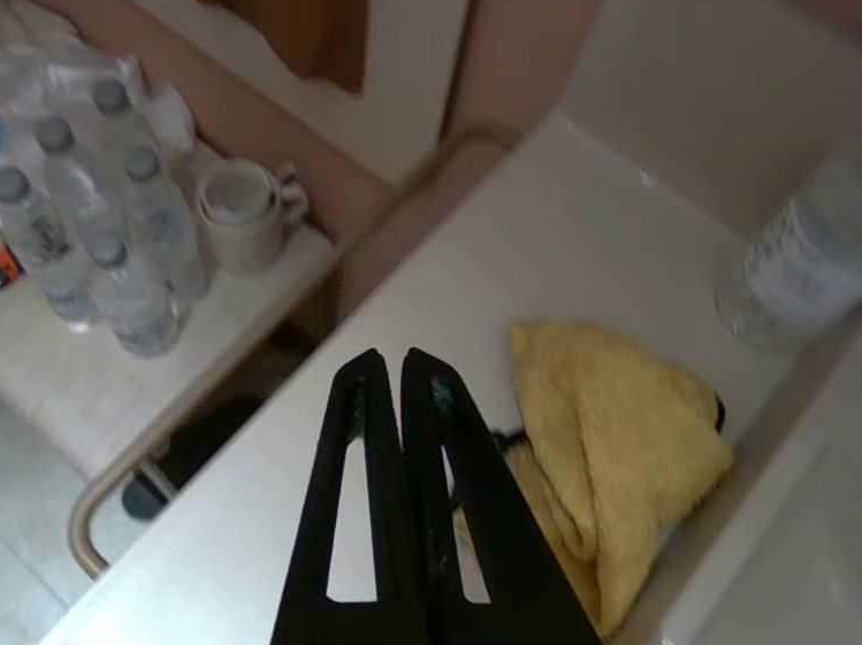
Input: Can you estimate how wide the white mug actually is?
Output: About 12.9 centimeters
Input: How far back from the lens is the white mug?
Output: About 86.3 centimeters
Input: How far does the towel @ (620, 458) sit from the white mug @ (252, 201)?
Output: About 60.2 centimeters
